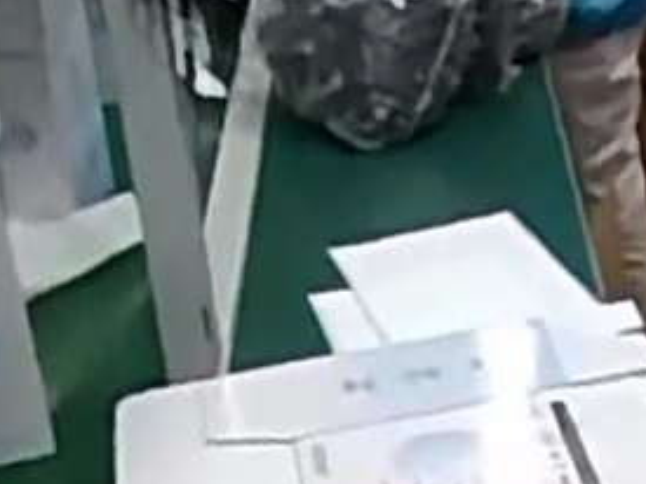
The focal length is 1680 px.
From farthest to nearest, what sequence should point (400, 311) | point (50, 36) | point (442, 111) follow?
point (442, 111), point (50, 36), point (400, 311)

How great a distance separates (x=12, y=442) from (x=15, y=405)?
0.03 metres

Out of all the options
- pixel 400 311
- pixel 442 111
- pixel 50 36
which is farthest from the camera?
pixel 442 111

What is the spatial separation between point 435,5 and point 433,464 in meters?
0.71

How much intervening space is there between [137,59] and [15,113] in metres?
0.37

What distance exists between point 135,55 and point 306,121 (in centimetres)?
44.9

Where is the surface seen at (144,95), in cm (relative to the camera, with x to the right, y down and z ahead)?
(-12.5, -10.4, 121.8)

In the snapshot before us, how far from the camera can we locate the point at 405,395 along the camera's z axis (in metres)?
1.10

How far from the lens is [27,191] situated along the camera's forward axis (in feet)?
5.16

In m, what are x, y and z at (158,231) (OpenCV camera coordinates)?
(-0.123, -0.008, 1.292)

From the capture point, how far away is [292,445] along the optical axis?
1.06 meters

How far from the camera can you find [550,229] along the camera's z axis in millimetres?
1814

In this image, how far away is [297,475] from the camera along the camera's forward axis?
1.04 m

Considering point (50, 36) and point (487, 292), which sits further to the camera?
point (50, 36)

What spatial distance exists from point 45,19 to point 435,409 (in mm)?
602

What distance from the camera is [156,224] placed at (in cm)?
129.5

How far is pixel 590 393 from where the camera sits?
3.499 ft

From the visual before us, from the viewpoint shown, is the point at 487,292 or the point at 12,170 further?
the point at 12,170

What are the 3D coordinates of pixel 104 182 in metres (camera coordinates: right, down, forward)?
(-0.203, -0.056, 1.609)

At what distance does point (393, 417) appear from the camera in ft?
3.53

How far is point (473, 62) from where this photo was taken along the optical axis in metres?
1.71

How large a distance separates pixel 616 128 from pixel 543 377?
123.6 cm

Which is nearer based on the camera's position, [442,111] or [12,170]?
[12,170]
